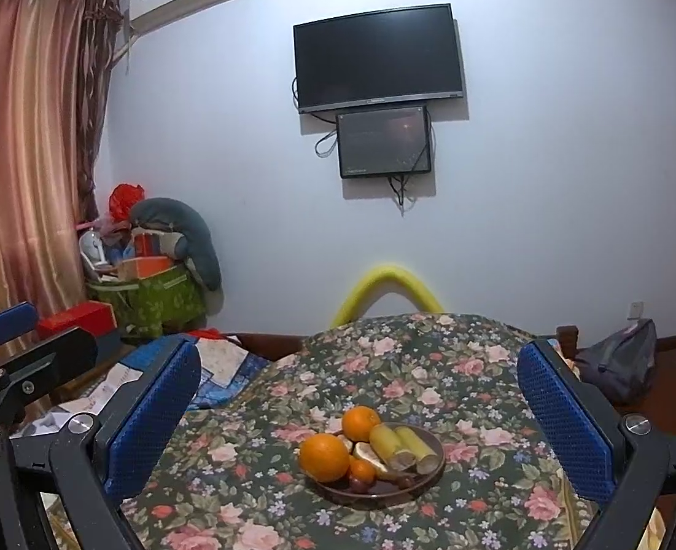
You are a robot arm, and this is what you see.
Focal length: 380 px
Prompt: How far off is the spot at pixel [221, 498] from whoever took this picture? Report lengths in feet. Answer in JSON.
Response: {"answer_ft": 1.4}

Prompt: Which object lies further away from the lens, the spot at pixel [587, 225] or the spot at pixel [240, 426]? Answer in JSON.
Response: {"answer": "spot at pixel [587, 225]"}

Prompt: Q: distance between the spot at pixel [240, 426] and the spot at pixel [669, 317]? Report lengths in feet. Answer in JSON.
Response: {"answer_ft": 6.7}

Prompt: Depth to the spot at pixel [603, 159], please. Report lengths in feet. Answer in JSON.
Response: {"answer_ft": 4.4}

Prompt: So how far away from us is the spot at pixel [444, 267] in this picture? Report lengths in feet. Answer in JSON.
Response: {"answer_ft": 5.4}

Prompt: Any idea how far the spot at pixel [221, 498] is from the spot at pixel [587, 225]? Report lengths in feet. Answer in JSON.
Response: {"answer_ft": 5.6}

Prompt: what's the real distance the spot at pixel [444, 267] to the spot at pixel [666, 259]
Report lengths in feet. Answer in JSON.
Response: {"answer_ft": 3.8}

